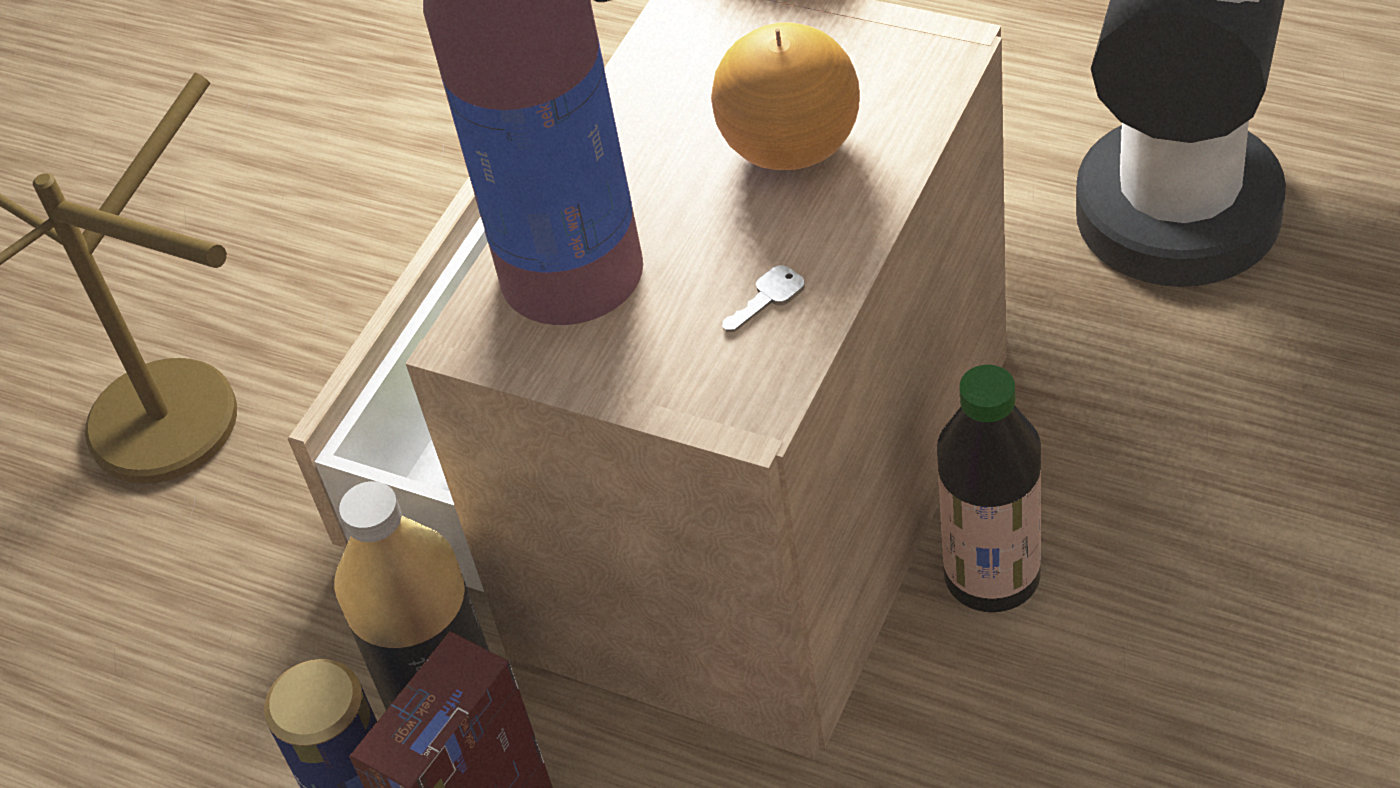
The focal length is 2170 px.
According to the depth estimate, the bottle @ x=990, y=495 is 120.2 centimetres from the camera.
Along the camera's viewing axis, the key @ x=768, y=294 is 109.9 centimetres out.
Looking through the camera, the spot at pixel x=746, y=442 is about 104.4 centimetres away.
